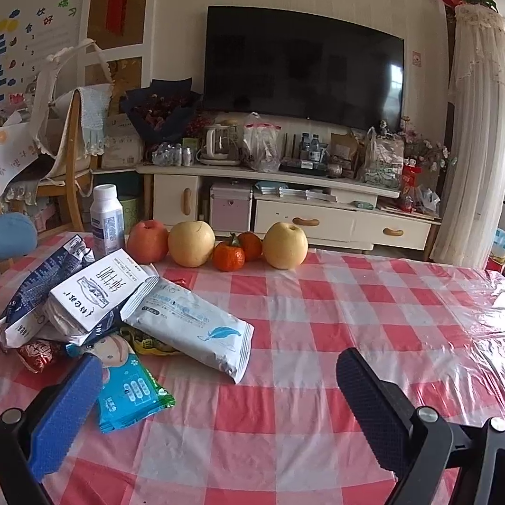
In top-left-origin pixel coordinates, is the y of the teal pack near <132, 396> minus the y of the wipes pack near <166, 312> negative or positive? positive
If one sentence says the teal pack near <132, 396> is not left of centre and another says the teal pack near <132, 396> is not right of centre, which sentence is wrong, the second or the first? the first
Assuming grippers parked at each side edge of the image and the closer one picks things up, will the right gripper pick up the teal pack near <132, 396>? no
